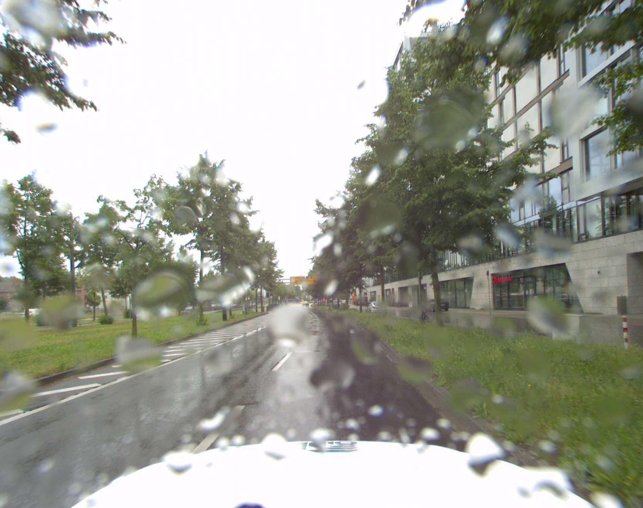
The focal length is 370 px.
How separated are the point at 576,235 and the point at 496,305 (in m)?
11.5

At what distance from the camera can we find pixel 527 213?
1223 inches

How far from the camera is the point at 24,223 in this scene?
2356 centimetres

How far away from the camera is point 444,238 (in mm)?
13111

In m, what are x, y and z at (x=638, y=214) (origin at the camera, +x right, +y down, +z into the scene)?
(17.47, -2.07, 20.87)

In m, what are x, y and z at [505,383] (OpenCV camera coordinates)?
(2.43, 1.70, 4.73)

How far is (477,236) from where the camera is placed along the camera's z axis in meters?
13.5

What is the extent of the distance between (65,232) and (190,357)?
20.0 m

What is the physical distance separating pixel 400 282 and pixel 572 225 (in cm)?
4324

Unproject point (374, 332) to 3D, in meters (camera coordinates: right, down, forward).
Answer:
(2.46, 3.60, 16.92)

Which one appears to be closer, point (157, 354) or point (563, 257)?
point (157, 354)

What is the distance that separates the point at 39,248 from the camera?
78.1ft

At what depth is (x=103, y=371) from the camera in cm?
882

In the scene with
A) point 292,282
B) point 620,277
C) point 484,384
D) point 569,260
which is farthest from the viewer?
point 292,282

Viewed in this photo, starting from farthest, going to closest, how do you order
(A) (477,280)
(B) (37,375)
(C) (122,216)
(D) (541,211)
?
1. (A) (477,280)
2. (D) (541,211)
3. (C) (122,216)
4. (B) (37,375)

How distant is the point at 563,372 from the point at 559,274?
1013 inches

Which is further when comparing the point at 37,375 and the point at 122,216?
the point at 122,216

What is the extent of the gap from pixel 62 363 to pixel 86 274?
49100 mm

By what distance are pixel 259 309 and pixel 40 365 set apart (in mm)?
45746

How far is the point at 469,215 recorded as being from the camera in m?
11.8

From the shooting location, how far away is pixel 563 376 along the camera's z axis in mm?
5357

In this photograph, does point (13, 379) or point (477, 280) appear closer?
point (13, 379)

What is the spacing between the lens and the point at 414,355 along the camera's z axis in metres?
8.44
